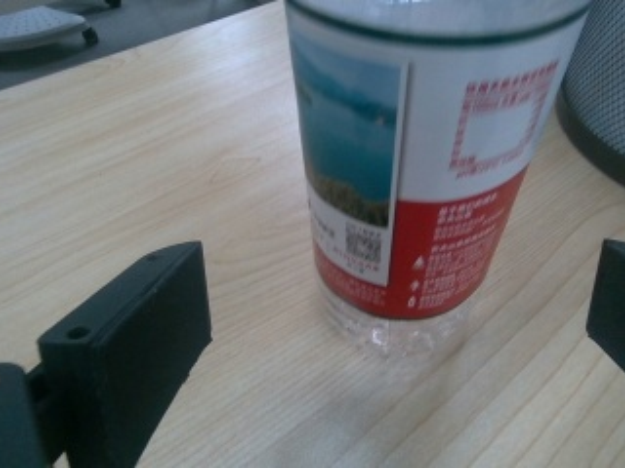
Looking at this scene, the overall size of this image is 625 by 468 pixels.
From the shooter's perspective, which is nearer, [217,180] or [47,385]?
[47,385]

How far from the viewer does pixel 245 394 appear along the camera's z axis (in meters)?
0.16

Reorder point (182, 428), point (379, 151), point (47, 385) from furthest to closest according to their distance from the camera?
point (182, 428) > point (379, 151) > point (47, 385)

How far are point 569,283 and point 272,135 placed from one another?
0.18 meters

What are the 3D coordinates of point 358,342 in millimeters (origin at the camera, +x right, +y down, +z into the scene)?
(19, 43, 167)

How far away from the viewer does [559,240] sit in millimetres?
192

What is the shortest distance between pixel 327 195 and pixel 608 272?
0.218ft

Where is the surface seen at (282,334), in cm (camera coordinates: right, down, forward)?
(-1.2, 4.1, 17.5)

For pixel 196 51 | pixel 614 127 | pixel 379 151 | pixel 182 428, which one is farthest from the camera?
pixel 196 51

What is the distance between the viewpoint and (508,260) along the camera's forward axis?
18.8 cm

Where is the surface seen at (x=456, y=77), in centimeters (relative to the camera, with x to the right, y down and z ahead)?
(2.5, -2.7, 7.1)

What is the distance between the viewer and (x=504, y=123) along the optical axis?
0.263 ft

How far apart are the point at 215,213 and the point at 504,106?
17.1 centimetres

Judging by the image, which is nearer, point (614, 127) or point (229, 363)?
point (229, 363)

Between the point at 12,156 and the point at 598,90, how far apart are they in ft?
1.10

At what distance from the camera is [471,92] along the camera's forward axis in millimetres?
73

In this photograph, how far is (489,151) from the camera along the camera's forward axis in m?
0.08

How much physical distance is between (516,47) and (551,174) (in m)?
0.18

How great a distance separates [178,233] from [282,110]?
113 mm

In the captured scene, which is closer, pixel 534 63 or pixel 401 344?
pixel 534 63

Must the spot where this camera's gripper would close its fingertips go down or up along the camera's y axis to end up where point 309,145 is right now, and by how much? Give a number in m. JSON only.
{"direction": "up", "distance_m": 0.029}

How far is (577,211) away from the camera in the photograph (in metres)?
0.20

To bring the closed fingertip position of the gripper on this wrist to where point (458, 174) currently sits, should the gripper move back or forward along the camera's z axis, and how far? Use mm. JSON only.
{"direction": "back", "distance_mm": 25}

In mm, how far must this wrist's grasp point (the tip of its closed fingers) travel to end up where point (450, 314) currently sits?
77

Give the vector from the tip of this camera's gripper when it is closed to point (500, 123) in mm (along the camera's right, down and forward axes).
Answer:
(17, -29, -32)

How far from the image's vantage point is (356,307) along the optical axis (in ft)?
0.44

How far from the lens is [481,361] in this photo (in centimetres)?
15.8
